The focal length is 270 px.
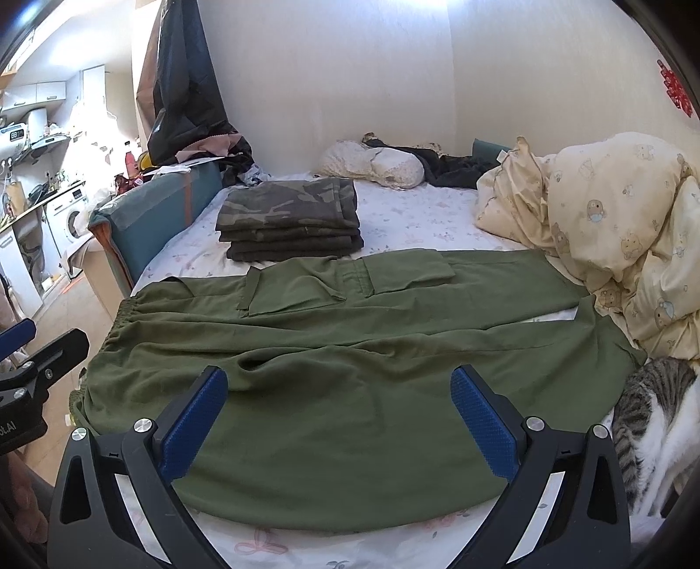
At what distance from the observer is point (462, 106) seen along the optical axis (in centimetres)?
132.8

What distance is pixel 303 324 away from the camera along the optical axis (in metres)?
0.402

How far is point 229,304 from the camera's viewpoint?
0.449 metres

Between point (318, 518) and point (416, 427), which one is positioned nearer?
point (318, 518)

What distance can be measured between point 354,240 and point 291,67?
4.487ft

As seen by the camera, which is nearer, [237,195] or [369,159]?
[237,195]

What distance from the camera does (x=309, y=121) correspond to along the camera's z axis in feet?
4.504

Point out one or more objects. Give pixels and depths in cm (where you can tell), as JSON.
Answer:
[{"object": "quilt", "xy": [613, 228]}, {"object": "bed", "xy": [407, 219], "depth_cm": 74.2}, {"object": "cat", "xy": [652, 420]}]

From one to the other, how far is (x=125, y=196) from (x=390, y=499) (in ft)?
2.415

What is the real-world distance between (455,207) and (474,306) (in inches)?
22.71

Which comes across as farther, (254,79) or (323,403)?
(254,79)

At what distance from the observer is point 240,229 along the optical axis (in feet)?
1.671

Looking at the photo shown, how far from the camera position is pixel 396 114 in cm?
140.3

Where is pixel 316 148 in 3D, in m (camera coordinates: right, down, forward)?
(-0.145, -0.873, 1.476)

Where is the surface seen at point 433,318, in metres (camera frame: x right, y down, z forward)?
(0.143, 0.042, 0.393)

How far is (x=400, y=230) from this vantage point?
0.677 metres

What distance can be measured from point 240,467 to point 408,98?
1.874 m

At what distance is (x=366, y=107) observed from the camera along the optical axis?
4.470 feet
